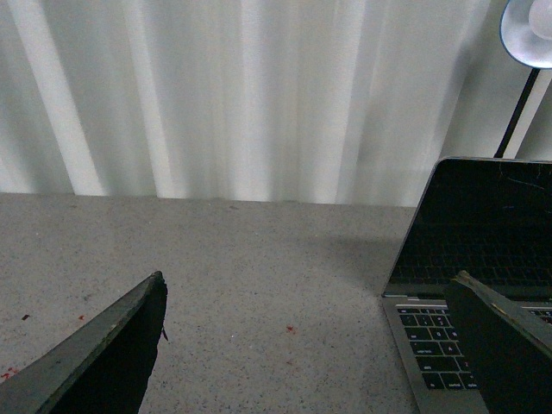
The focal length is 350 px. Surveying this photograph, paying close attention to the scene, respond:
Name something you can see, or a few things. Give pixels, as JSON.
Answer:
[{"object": "laptop", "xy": [483, 250]}]

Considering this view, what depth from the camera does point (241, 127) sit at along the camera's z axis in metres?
0.558

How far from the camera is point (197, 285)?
44.5 centimetres

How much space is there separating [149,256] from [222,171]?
0.685ft

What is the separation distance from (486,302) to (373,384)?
0.298 meters

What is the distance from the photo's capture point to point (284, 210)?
617 millimetres

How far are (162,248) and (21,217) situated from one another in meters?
0.266

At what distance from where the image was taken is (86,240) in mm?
520

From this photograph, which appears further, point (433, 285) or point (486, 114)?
point (486, 114)

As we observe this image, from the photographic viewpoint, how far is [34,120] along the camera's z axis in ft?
1.936

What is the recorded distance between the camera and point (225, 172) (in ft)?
2.042

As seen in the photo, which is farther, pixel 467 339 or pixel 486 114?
pixel 486 114

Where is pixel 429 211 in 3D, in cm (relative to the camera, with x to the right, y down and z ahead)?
(15.4, -0.1, 34.2)

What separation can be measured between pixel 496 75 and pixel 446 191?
0.336 m

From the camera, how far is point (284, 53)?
0.511 m

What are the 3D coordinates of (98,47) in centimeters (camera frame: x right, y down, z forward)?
(-26.8, -24.9, 51.7)

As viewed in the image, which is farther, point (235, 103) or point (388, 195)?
point (388, 195)

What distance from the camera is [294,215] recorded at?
0.606m
